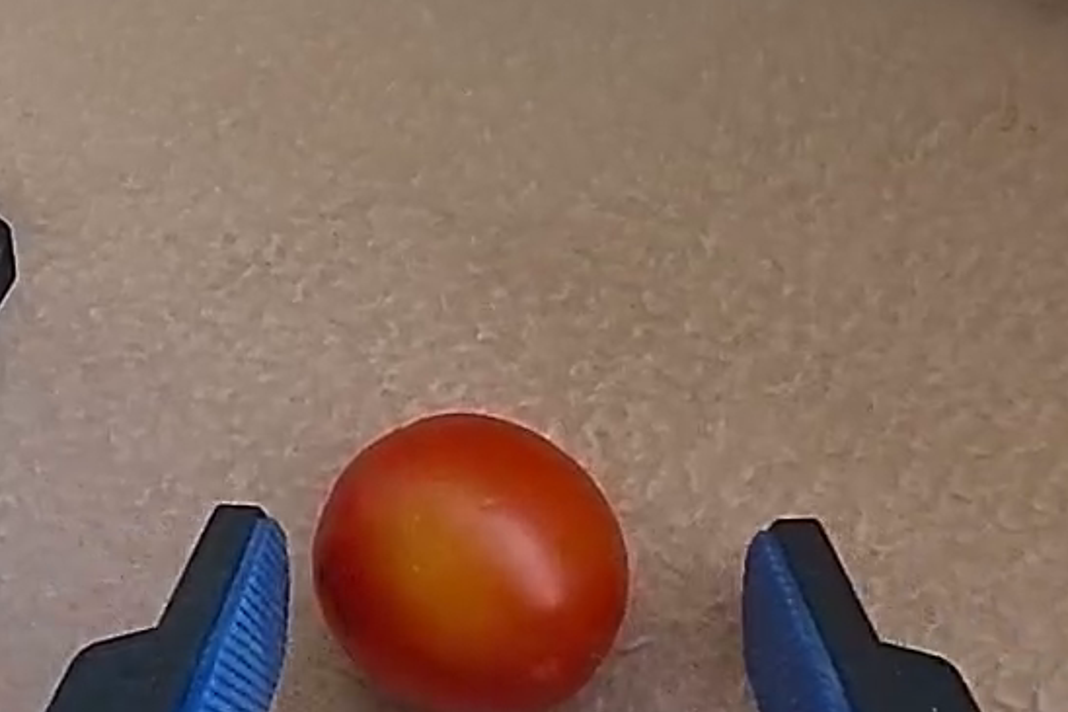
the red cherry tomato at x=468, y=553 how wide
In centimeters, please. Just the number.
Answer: 3.2
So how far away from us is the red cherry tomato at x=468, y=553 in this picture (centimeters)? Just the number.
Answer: 11.3
